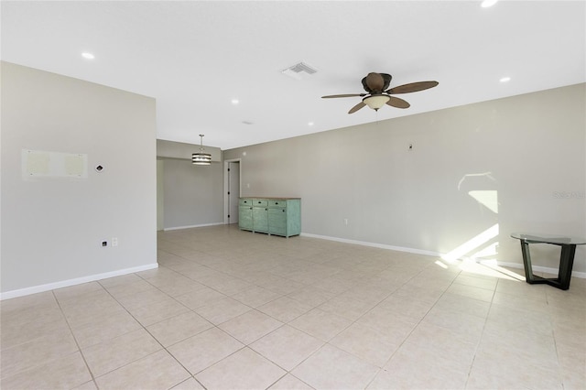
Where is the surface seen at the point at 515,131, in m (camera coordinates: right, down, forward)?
(3.36, -0.96, 3.80)

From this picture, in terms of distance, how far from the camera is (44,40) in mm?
2398

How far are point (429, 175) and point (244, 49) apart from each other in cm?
377

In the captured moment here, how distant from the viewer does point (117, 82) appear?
11.0ft

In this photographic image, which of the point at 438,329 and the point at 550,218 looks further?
the point at 550,218

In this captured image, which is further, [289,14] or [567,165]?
[567,165]

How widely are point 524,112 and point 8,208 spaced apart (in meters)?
6.83

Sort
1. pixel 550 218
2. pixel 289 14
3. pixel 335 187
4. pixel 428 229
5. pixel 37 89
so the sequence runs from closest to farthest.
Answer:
1. pixel 289 14
2. pixel 37 89
3. pixel 550 218
4. pixel 428 229
5. pixel 335 187

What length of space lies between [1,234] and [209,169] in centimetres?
590

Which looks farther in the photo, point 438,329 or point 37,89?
point 37,89

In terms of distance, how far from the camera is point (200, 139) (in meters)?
7.14

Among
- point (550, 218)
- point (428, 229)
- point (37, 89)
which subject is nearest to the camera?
point (37, 89)

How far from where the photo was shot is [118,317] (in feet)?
7.95

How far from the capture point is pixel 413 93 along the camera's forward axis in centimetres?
370

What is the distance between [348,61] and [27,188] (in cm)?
399

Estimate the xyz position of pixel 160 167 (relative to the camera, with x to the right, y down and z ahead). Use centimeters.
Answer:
(-390, -82, 741)

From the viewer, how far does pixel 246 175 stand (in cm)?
822

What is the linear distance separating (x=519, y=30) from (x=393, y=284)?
2.91 m

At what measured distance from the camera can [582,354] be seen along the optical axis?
1859 millimetres

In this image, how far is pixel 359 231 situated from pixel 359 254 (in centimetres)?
96

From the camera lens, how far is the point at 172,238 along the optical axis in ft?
20.7

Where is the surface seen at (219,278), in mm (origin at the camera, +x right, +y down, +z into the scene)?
(-1014, 1153, 3459)

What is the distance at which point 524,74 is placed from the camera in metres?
3.13
